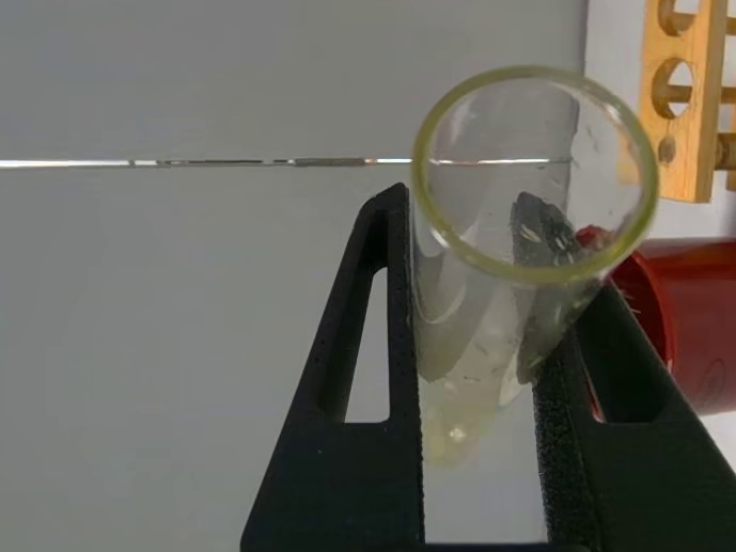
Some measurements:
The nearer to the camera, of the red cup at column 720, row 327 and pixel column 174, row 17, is the red cup at column 720, row 327.
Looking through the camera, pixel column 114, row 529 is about 47.0 centimeters away.
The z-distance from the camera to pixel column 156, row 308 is 43.9 centimeters.
